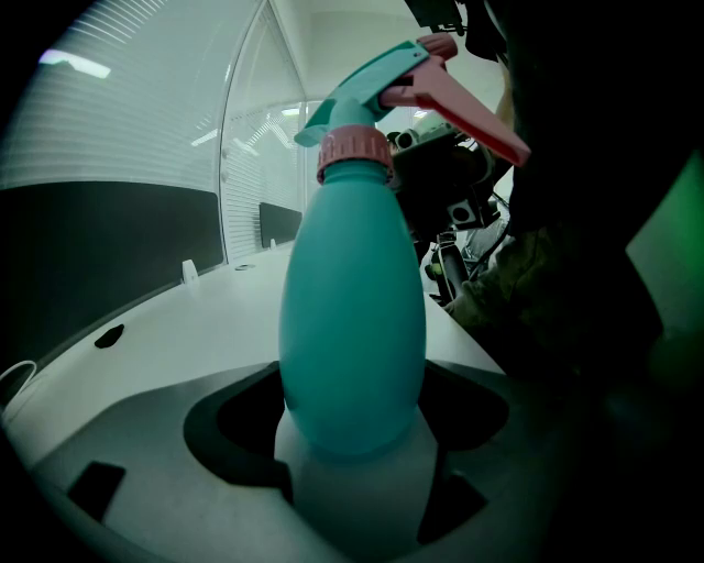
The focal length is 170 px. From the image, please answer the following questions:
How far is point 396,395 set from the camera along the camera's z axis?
0.226ft

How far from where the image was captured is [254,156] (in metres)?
0.616

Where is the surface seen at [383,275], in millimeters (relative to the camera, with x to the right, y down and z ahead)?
(13, -2, 69)

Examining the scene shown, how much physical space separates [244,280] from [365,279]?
389 mm

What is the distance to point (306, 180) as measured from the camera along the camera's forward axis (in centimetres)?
131.2

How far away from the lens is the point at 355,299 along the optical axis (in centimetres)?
6.6

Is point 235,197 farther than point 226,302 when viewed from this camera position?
Yes

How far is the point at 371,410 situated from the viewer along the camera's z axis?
6.6 cm

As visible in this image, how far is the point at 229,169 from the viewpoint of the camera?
48.1cm

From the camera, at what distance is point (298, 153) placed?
113.0cm

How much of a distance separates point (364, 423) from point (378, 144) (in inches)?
5.92

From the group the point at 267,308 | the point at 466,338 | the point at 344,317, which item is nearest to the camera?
the point at 344,317

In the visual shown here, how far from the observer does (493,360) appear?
121 millimetres

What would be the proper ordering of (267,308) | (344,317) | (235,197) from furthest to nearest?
(235,197) → (267,308) → (344,317)

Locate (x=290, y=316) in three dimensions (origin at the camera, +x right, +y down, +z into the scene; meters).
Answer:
(-0.029, 0.016, 0.074)

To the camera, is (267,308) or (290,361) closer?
(290,361)

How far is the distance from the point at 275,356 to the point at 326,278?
0.121m

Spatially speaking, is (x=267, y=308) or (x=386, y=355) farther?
(x=267, y=308)

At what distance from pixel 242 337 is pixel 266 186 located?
0.911 meters

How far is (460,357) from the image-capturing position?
13.2 centimetres

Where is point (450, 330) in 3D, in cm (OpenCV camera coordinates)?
(11.6, 5.8, 17.5)

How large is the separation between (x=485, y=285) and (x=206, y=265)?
0.646 metres

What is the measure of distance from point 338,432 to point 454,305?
0.202 meters
